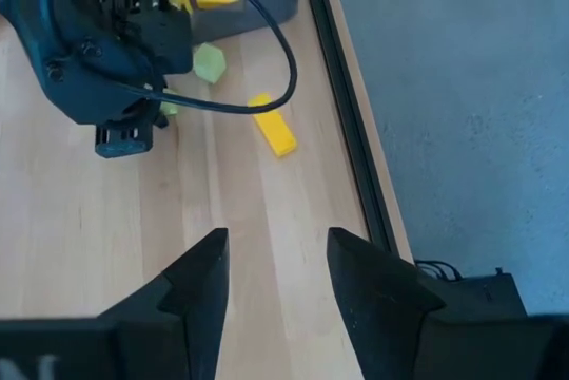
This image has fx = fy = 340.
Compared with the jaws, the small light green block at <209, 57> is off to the left.
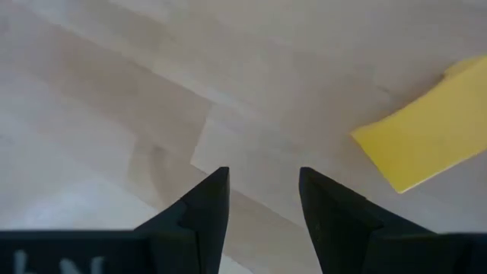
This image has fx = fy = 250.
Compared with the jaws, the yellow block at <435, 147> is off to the right.
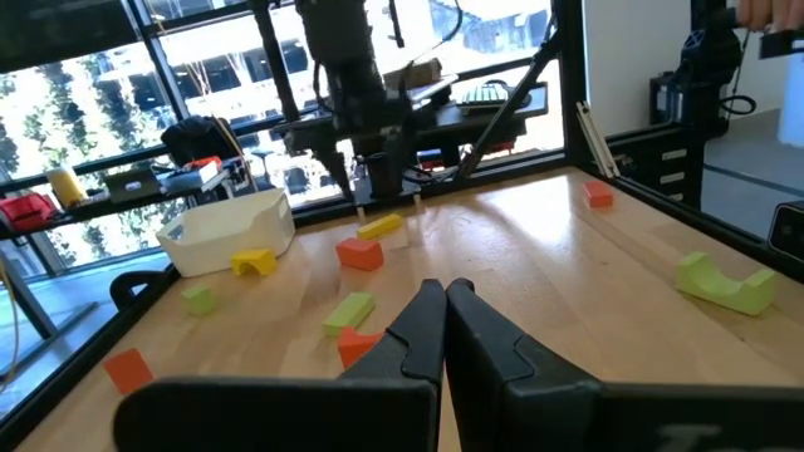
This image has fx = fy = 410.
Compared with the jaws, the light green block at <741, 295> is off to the right.
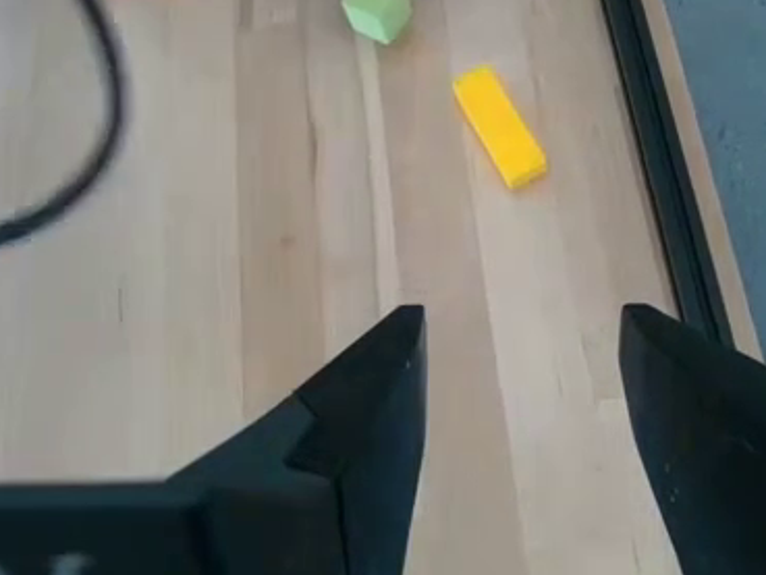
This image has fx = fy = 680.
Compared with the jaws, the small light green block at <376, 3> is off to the left.
